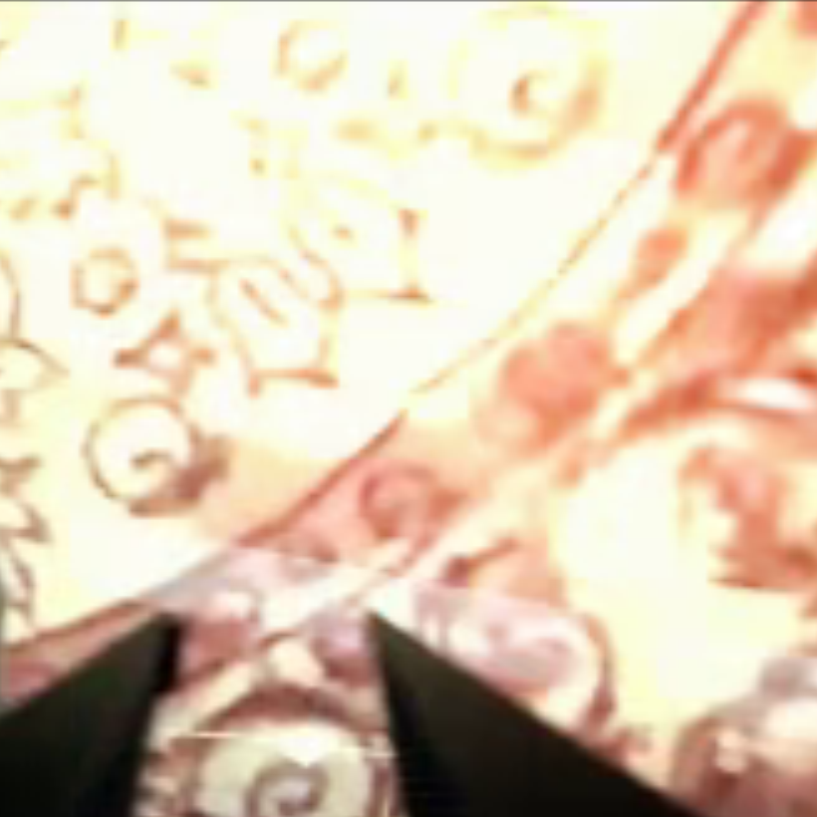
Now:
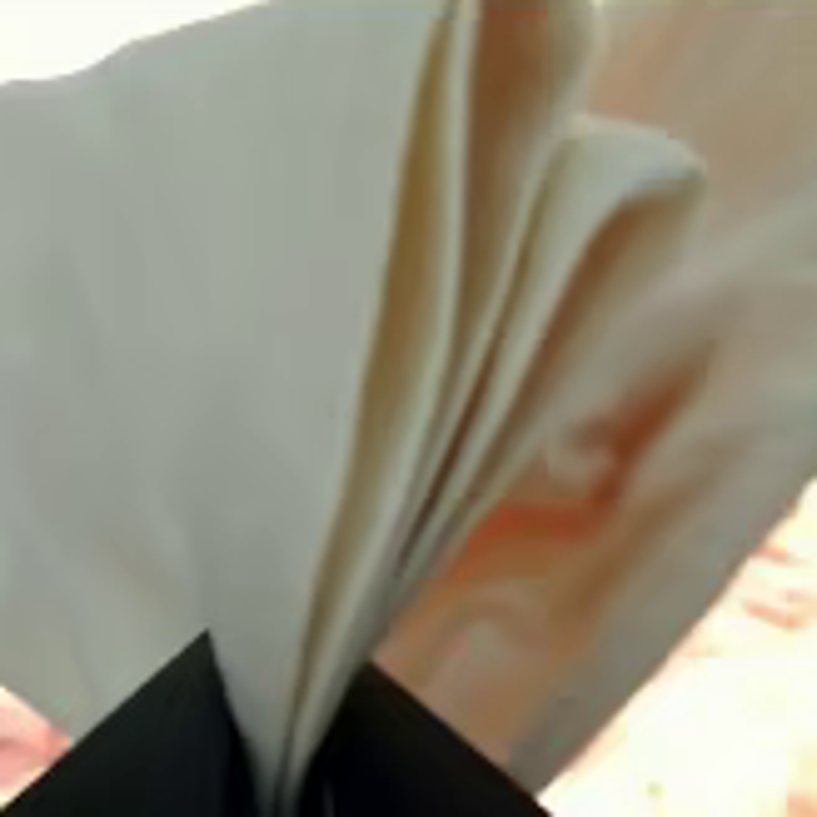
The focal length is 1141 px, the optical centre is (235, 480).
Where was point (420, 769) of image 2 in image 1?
on the gripper
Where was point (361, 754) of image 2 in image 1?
on the gripper
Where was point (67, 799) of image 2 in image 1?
on the gripper
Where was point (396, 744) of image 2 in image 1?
on the gripper
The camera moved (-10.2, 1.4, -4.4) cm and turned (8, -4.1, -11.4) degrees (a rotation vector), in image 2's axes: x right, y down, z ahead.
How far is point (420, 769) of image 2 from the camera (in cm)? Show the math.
In image 1: it moves with the camera, so can't triangulate
Depth ≈ 11.5 cm
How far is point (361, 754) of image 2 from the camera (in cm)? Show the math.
In image 1: it moves with the camera, so can't triangulate
Depth ≈ 12.1 cm
